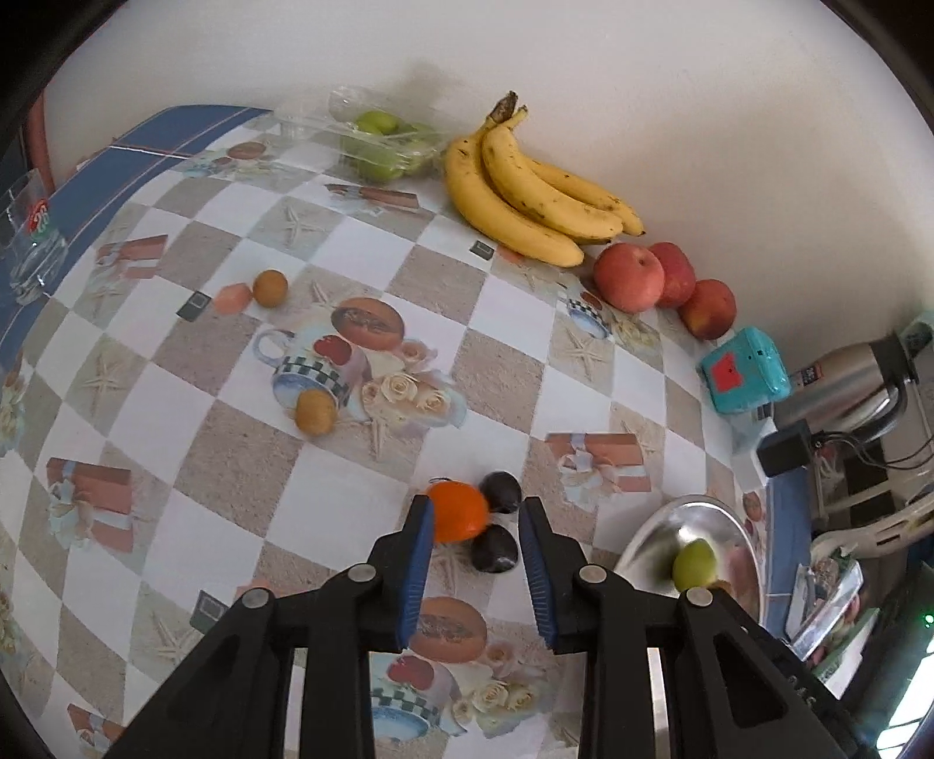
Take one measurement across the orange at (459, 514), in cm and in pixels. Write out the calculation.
True size: about 3.1 cm
Edges: (453, 481), (464, 540)
Apparent size = sqrt((464 - 453)^2 + (540 - 481)^2) = 60 px
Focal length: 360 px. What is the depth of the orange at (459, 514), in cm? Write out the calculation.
Depth = focal length * true size / apparent size = 360 * 3.1 / 60 = 18.6 cm
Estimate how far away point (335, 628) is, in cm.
5.9
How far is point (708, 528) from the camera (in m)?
0.252
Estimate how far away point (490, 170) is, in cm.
27.3
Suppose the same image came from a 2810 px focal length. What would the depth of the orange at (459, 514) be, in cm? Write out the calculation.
Depth = focal length * true size / apparent size = 2810 * 3.1 / 60 = 145.2 cm
